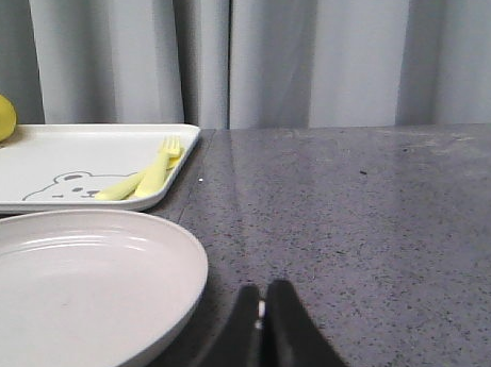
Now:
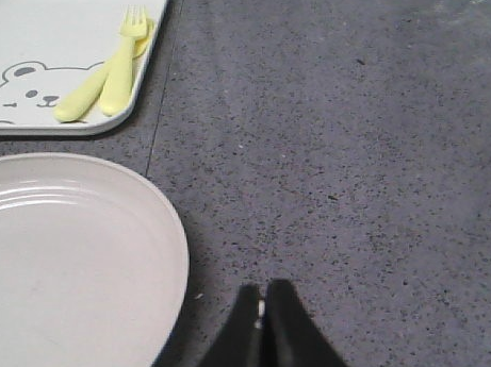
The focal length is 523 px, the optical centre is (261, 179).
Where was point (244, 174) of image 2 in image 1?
[259, 238]
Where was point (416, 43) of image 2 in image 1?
[412, 162]
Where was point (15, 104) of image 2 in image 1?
[62, 196]
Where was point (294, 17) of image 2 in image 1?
[305, 148]
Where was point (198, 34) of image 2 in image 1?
[222, 157]
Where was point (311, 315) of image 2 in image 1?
[320, 327]
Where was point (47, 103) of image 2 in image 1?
[90, 195]
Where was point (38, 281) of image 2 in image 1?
[68, 302]
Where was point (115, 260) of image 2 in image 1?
[139, 288]
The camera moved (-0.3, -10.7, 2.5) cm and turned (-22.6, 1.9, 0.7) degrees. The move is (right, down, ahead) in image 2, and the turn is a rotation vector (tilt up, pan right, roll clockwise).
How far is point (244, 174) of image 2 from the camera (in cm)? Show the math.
Match in image 1: (259, 238)
Lens distortion: small
Corrected for the turn = (259, 238) rotated by (22.6, -1.9, -0.7) degrees = (240, 28)
Parallax in y = 28 - 174 = -146 px
Pixels from centre = 28 - 179 = -151 px
Depth = (focal length · move down - pixels from centre · move ahead) / parallax = (523 · (-10.7) - (-151) · 2.5) / (-146) = (-5596.1 - (-377.5)) / (-146) = -5218.6 / (-146) = 35.7 cm
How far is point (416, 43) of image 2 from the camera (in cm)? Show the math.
Match in image 1: (412, 162)
Lens distortion: small
Corrected for the turn = (412, 162) rotated by (22.6, -1.9, -0.7) degrees = (405, -60)
Parallax in y = -60 - 43 = -103 px
Pixels from centre = -60 - 179 = -239 px
Depth = (focal length · move down - pixels from centre · move ahead) / parallax = (523 · (-10.7) - (-239) · 2.5) / (-103) = (-5596.1 - (-597.5)) / (-103) = -4998.6 / (-103) = 48.5 cm
